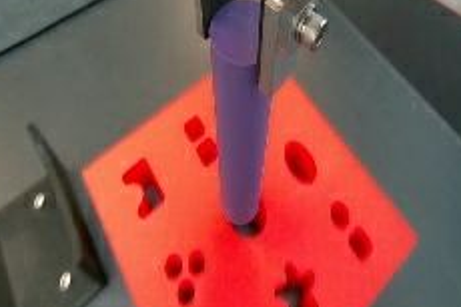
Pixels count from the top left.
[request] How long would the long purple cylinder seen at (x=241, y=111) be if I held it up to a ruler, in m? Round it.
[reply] I'd put the long purple cylinder seen at (x=241, y=111) at 0.15 metres.
